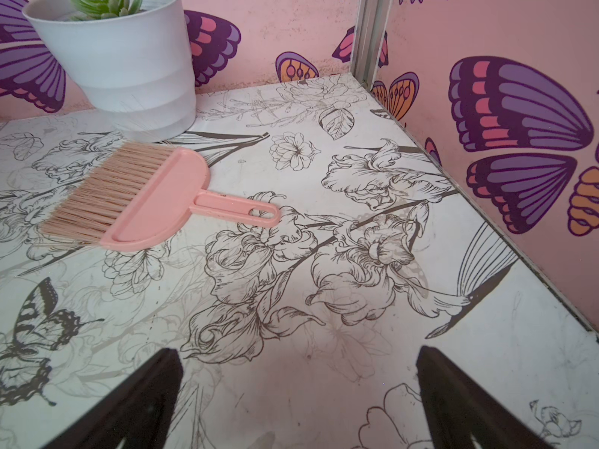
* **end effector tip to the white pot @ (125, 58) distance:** 26.3 centimeters
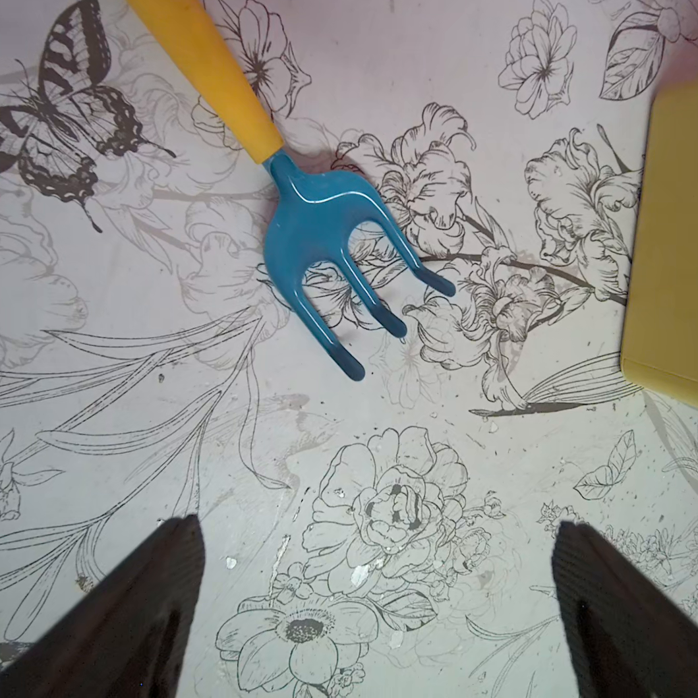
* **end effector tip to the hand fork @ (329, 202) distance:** 16.4 centimeters
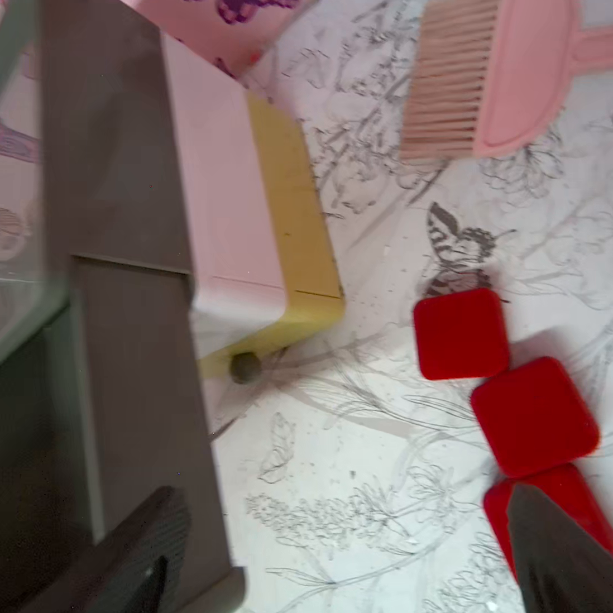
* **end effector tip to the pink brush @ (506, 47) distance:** 28.9 centimeters
